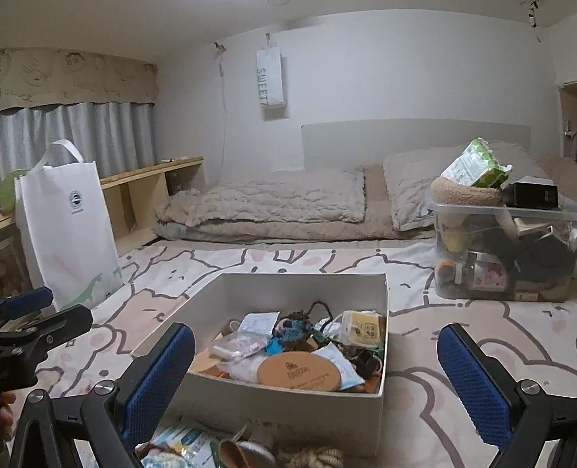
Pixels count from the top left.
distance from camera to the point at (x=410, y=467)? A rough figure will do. About 21 centimetres.
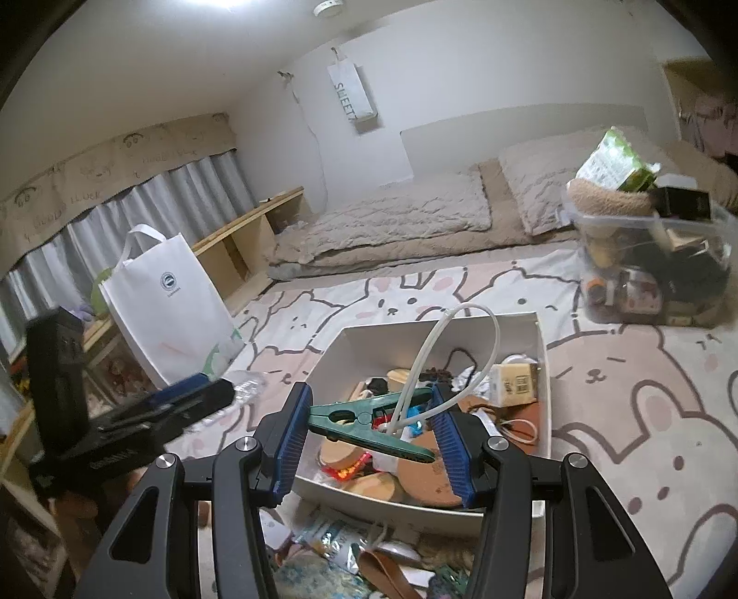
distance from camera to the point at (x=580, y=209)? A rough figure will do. About 33 centimetres.
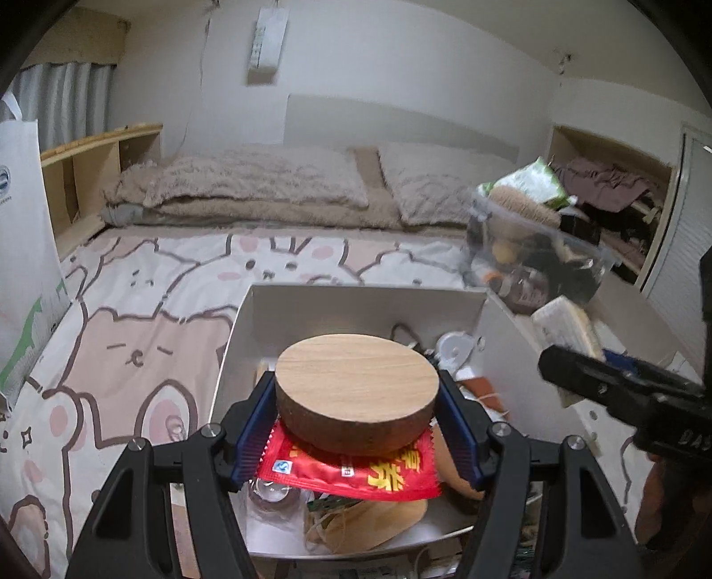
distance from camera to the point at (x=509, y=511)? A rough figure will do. About 4 centimetres.
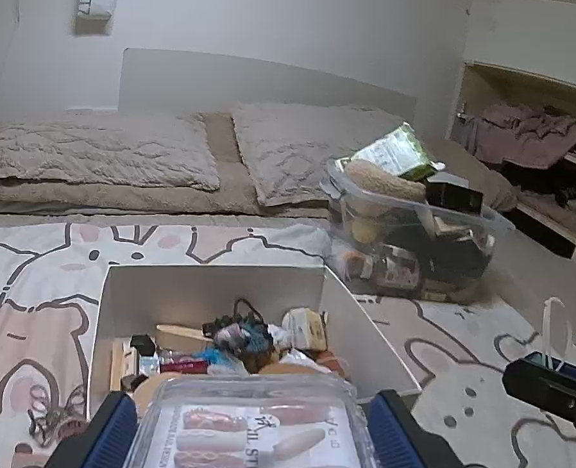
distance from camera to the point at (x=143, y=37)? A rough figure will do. About 113 centimetres.
